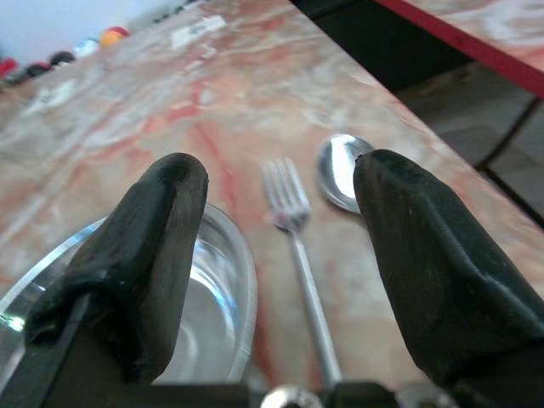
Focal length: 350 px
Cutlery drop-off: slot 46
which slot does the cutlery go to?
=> Slot 46
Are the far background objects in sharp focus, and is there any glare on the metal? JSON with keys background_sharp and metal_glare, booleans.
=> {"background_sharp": false, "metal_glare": true}
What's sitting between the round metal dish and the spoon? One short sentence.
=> The fork is between them, lying on the marbled tabletop.
Tell which is farther away: the spot at pixel <258, 186> or the fork at <298, 246>.
=> It's the spot at pixel <258, 186>.
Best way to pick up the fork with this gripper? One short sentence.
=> Close the fingers across the narrow handle and lift slowly so it doesn't twist.
Say the depth of the spot at pixel <273, 42>. (in cm)
=> 42.0 cm from the camera.
